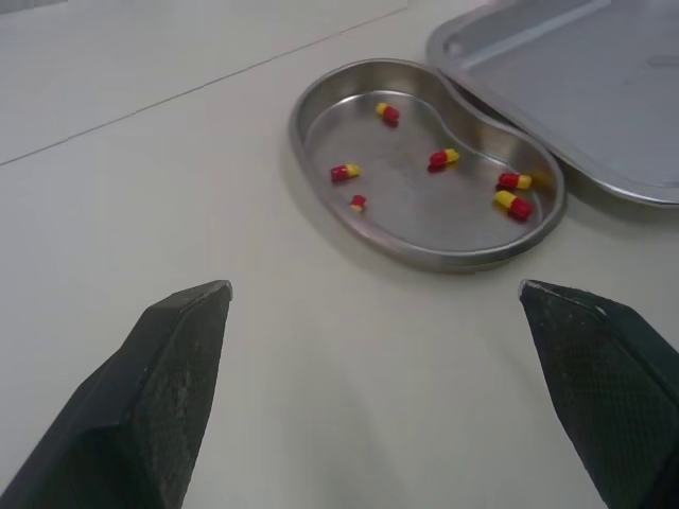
1. Determine the distance from the surface at (486,137) to the surface at (510,135).
approx. 16 millimetres
2. Not the pixel distance, the real one: how far is the surface at (126,128) from the surface at (523,120)?
approx. 270 millimetres
3. What is the distance between the camera and the surface at (155,371)?
approx. 61 millimetres
4. Estimate, in the real 3D scene, the distance from the surface at (155,371) to the surface at (325,90).
approx. 262 millimetres
5. Tell me the distance from the viewpoint to the surface at (429,92).
approx. 277 millimetres
